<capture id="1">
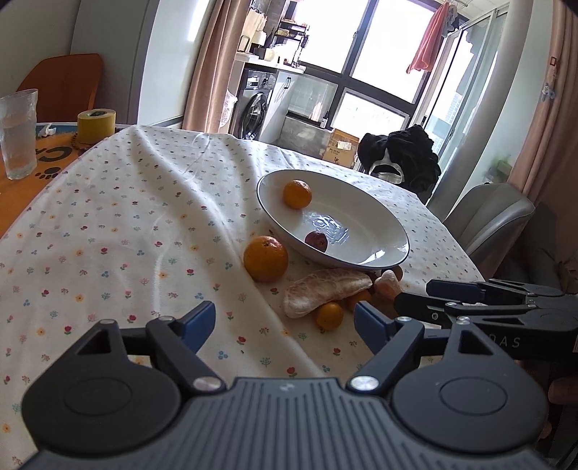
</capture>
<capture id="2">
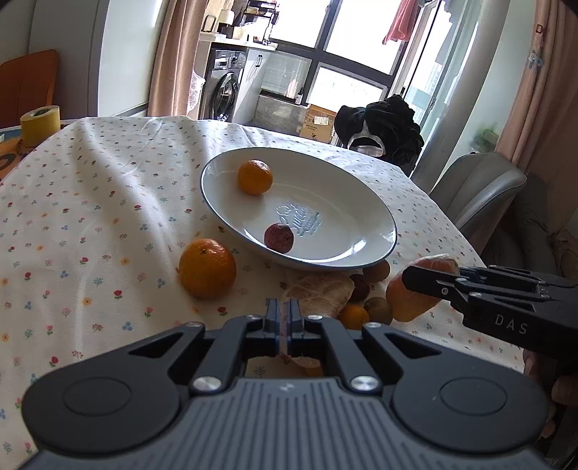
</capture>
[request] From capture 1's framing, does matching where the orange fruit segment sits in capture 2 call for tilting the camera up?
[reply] no
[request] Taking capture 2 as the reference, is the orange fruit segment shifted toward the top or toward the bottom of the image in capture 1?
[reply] toward the bottom
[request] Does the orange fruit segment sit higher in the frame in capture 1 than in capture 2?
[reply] no
